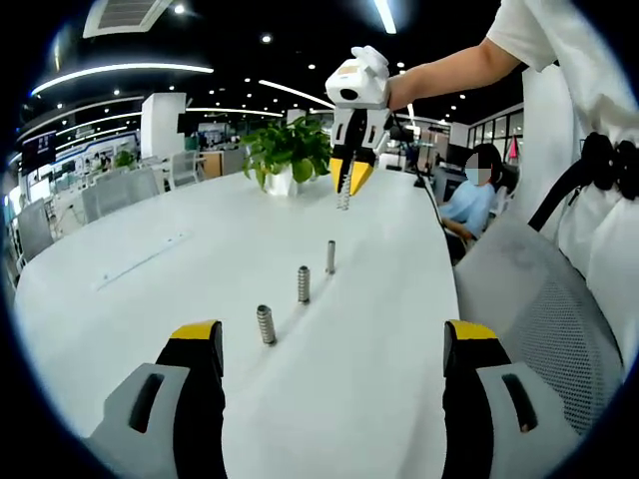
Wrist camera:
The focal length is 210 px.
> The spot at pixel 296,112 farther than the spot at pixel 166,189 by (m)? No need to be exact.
3.5m
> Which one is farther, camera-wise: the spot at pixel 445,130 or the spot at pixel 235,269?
The spot at pixel 445,130
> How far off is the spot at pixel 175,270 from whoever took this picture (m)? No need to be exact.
0.3m
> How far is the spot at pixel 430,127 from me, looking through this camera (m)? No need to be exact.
5.3m
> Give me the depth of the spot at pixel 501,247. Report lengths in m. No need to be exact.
0.3m
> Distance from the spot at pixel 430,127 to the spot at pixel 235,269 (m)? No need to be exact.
6.7m
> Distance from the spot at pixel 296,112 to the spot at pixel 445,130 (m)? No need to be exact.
4.6m
